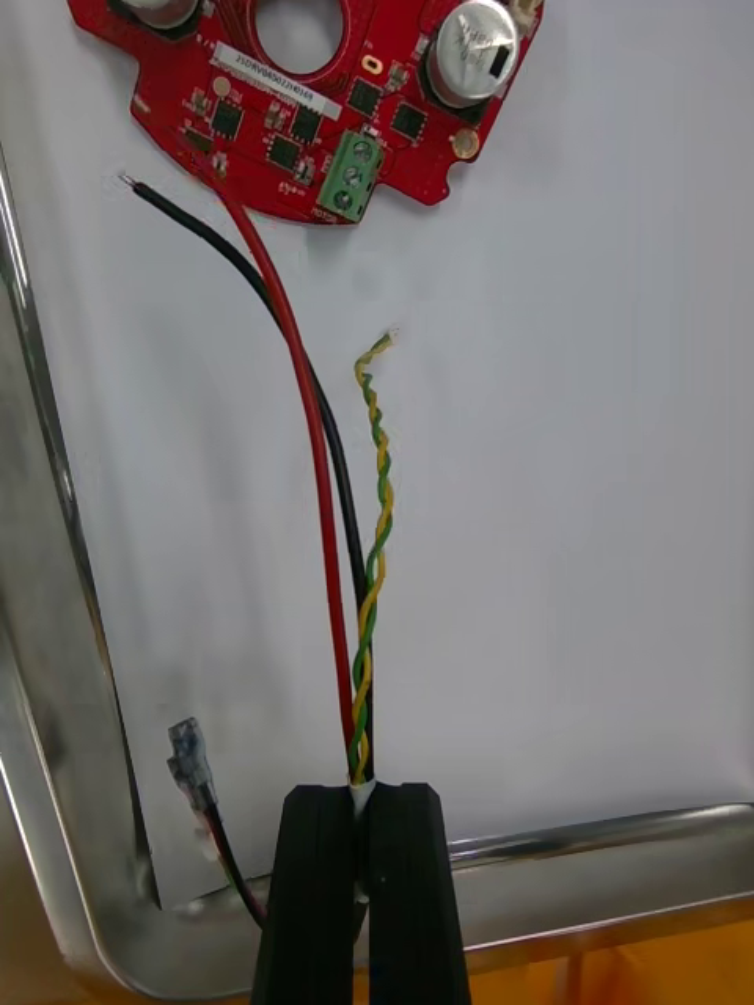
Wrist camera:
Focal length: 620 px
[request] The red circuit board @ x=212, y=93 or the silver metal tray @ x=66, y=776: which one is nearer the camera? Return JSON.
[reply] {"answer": "red circuit board"}
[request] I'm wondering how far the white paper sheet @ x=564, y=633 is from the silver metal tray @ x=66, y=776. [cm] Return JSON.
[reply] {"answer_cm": 14.1}
